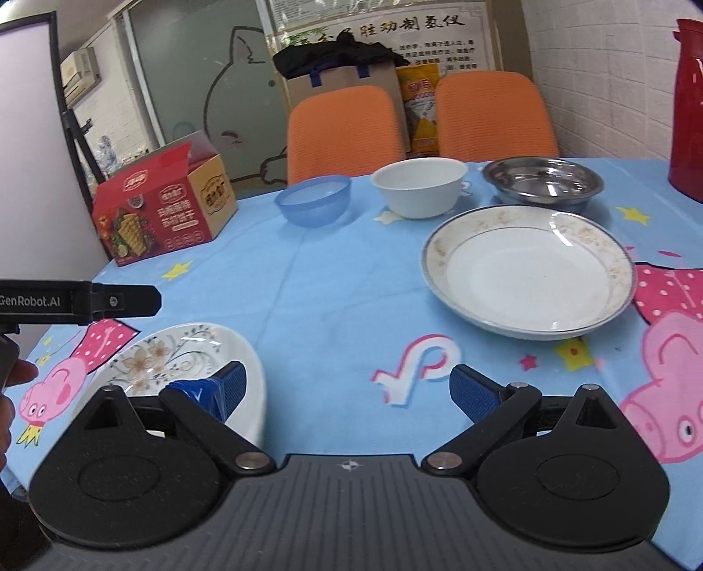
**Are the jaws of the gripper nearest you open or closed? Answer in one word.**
Open

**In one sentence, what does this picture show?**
It shows a table with a blue cartoon-patterned cloth, set with plates, bowls and a red box, seen from behind a black gripper.

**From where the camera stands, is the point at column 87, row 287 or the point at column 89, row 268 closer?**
the point at column 87, row 287

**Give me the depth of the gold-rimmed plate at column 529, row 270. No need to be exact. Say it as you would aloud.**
twenty-five centimetres

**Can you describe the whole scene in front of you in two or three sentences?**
I'm looking across a table covered with a light blue cloth printed with pink pig characters and stars, with two patterned plates, a blue bowl, a white bowl, a metal bowl and a red cardboard box on it. Two orange chairs stand on the far side, with a cardboard box topped by black fabric and a yellow bag behind them. Another black device marked GenRobot.AI reaches in from the left, where part of a hand is visible.

